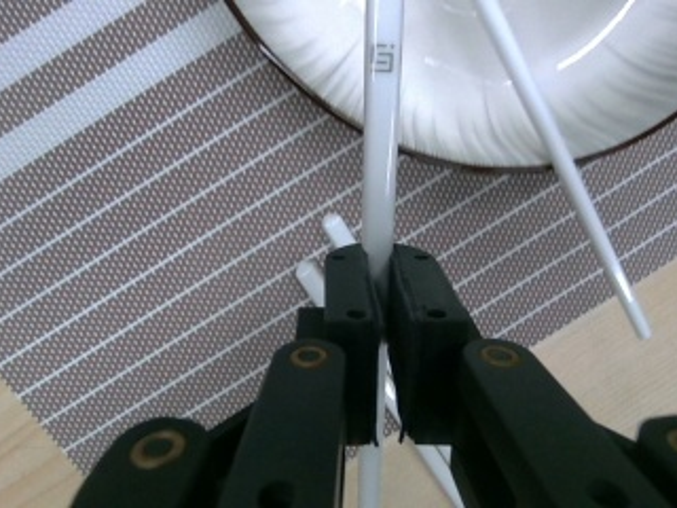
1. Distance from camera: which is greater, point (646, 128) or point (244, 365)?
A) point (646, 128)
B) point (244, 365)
B) point (244, 365)
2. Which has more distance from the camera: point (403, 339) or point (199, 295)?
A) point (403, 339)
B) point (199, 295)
B) point (199, 295)
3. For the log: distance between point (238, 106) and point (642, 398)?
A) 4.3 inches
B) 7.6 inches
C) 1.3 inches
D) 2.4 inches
B) 7.6 inches
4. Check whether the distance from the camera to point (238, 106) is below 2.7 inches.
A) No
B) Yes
A) No
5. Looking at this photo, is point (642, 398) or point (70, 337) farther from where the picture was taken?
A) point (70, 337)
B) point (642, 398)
B) point (642, 398)
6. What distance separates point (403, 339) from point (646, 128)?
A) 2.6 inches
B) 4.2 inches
B) 4.2 inches
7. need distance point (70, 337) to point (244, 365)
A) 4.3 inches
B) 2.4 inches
B) 2.4 inches
